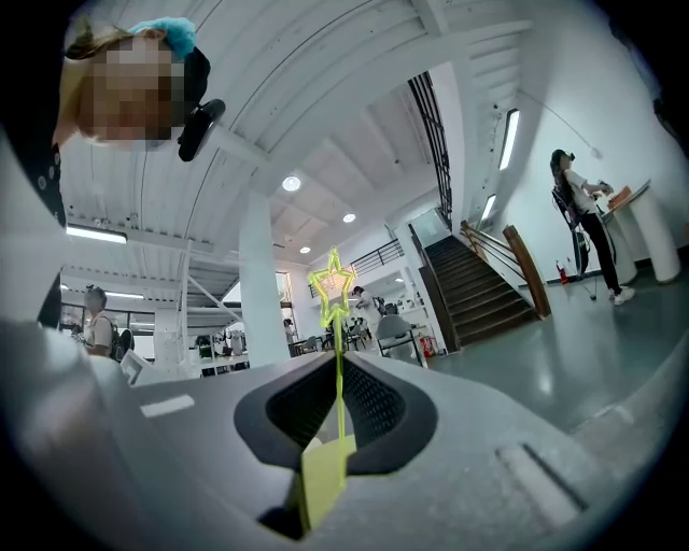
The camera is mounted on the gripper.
Query: Distance from camera: which is greater, pixel (x=273, y=321) or pixel (x=473, y=189)? Tell me briefly.
Result: Between pixel (x=273, y=321) and pixel (x=473, y=189), the more distant from the lens is pixel (x=473, y=189).
Query: Has pixel (x=247, y=199) got more than 0.61 meters of space between it and the camera?
Result: yes
Query: how far apart pixel (x=239, y=325) and pixel (x=329, y=213)
Give it in metres. Tell me briefly.
Result: Going straight from pixel (x=239, y=325) to pixel (x=329, y=213) covers 6.22 meters.
Query: Calculate the distance from pixel (x=439, y=311) to pixel (x=247, y=199). Give it in metres. Tell me briefly.
Result: A straight line from pixel (x=439, y=311) to pixel (x=247, y=199) would be 2.76 meters long.
Query: Distance from camera to pixel (x=329, y=213) minus distance to pixel (x=439, y=311): what is it, in metres? Tell me briefly.
Result: Pixel (x=329, y=213) is more remote from the camera than pixel (x=439, y=311) by 5.39 meters.
Query: For pixel (x=239, y=325) and pixel (x=242, y=186), whose distance to the camera is larger? Tell me briefly.
Result: Between pixel (x=239, y=325) and pixel (x=242, y=186), the greater distance from the camera belongs to pixel (x=239, y=325).
